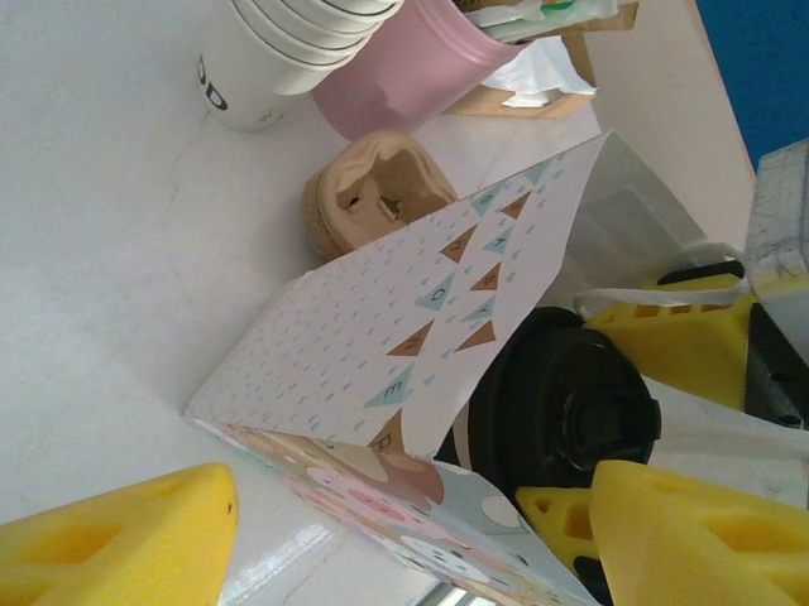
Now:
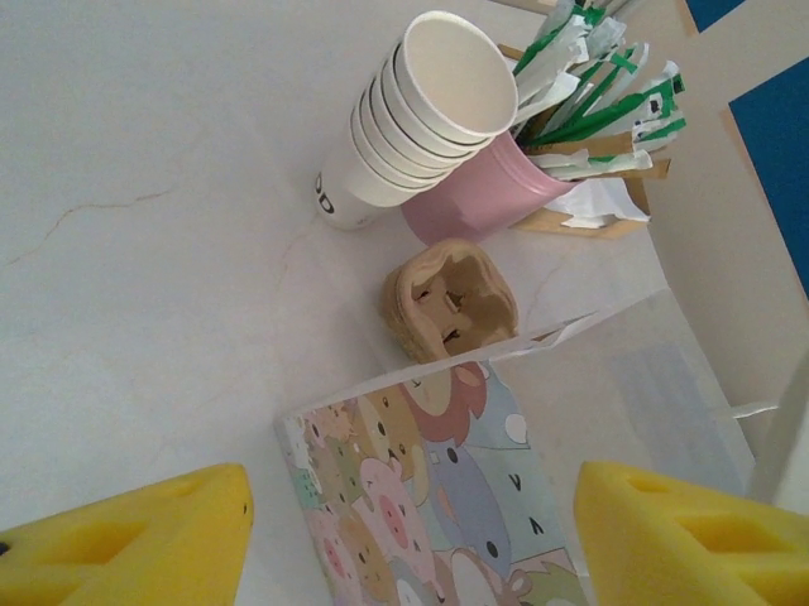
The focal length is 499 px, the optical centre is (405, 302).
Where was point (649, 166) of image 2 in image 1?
[613, 12]
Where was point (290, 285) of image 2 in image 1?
[185, 208]
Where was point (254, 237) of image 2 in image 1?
[127, 150]
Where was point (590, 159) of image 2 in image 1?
[544, 8]
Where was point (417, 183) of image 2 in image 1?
[329, 57]
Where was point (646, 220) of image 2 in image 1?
[592, 93]
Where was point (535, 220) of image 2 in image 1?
[472, 101]
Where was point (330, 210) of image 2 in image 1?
[222, 105]
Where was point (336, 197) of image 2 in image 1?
[227, 88]
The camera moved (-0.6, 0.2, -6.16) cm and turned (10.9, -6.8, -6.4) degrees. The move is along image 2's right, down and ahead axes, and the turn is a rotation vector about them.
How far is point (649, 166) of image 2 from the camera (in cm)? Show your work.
Match in image 1: (613, 12)
Lens distortion: small
Without the rotation = (613, 12) rotated by (-10.9, 6.8, 6.4) degrees = (691, 141)
Shift in x = 691 - 649 = 42 px
Pixels from centre = 691 - 405 = 286 px
Depth = (focal length · move right - pixels from centre · move ahead) / shift = (499 · (-0.6) - 286 · (-6.16)) / 42 = (-299.4 - (-1761.76)) / 42 = 1462.36 / 42 = 34.8 cm
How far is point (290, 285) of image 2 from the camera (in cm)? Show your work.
Match in image 1: (185, 208)
Lens distortion: small
Without the rotation = (185, 208) rotated by (-10.9, 6.8, 6.4) degrees = (262, 287)
Shift in x = 262 - 290 = -28 px
Pixels from centre = 262 - 405 = -143 px
Depth = (focal length · move right - pixels from centre · move ahead) / shift = (499 · (-0.6) - (-143) · (-6.16)) / (-28) = (-299.4 - 880.88) / (-28) = -1180.28 / (-28) = 42.2 cm
